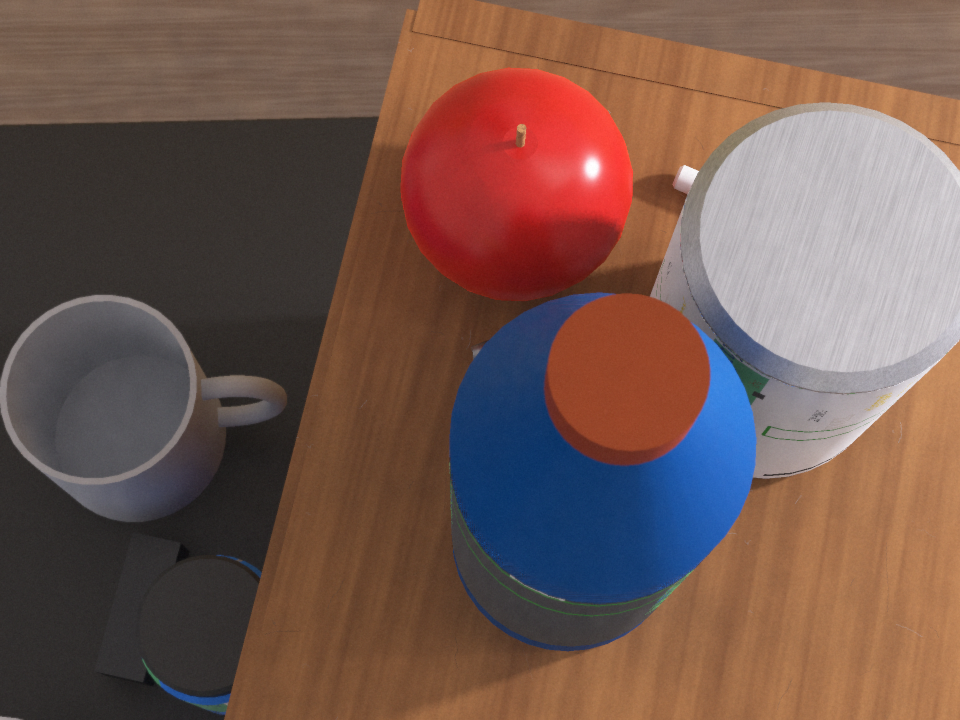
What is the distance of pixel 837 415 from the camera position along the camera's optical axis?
40.6cm

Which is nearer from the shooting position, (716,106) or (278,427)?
(716,106)

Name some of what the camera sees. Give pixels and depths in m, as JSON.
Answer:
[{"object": "bottle", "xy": [593, 466], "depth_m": 0.318}, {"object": "can", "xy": [820, 271], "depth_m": 0.387}]

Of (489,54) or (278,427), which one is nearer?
(489,54)

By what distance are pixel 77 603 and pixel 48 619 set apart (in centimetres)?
1.6

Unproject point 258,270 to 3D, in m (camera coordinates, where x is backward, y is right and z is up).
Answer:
(-0.865, -0.117, 0.047)

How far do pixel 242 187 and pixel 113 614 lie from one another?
0.781 feet

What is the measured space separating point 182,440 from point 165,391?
4.00 inches

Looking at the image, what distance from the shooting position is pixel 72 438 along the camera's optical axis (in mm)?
835

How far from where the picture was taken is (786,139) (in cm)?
39.6

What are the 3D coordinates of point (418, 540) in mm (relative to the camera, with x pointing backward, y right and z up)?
(-480, -18, -53)

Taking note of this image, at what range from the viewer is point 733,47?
1059 mm

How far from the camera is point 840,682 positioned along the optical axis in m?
0.470

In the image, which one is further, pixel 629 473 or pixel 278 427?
pixel 278 427

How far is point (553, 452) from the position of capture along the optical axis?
12.68 inches

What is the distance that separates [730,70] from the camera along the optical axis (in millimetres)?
520

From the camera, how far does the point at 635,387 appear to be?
0.983 ft

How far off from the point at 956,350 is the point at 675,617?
0.120m
